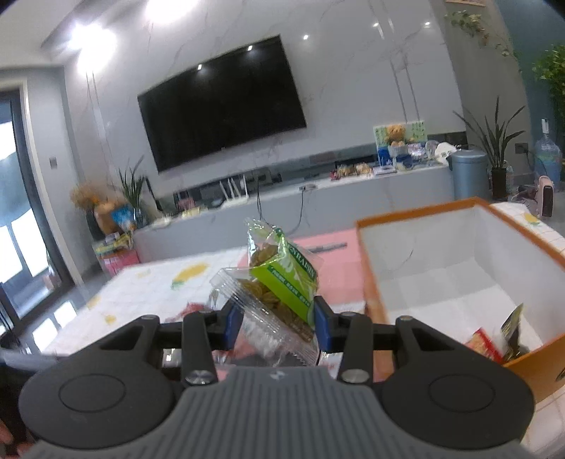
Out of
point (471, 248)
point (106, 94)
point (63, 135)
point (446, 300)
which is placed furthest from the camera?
point (63, 135)

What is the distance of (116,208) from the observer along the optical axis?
2002 mm

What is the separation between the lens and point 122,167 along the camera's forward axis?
200.2cm

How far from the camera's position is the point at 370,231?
0.37 meters

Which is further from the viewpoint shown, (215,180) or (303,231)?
(215,180)

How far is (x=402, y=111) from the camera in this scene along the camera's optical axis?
58.62 inches

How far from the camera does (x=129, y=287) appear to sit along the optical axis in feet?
2.13

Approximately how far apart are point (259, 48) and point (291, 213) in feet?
3.67

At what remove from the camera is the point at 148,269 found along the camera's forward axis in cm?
74.6

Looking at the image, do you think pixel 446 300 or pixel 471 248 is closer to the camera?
pixel 446 300

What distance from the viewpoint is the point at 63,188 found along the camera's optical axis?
196.2 cm

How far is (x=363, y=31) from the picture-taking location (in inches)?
51.28

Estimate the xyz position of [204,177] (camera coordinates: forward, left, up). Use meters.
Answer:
(1.930, 0.563, 0.459)

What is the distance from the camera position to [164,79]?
1.64 m

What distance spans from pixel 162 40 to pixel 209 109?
82.4cm

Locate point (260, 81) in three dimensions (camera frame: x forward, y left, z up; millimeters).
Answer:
(1485, 116, 1005)

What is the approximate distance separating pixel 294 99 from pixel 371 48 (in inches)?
26.07

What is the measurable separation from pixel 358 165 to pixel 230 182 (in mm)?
914

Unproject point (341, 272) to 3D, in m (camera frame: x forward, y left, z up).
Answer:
(0.462, -0.111, -0.062)

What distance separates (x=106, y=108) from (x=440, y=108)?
271.9 centimetres

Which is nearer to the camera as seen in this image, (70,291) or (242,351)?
(242,351)

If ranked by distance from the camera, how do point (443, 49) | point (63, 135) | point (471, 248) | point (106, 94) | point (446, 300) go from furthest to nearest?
point (63, 135) > point (106, 94) > point (443, 49) > point (471, 248) > point (446, 300)

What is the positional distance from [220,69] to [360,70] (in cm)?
92.7
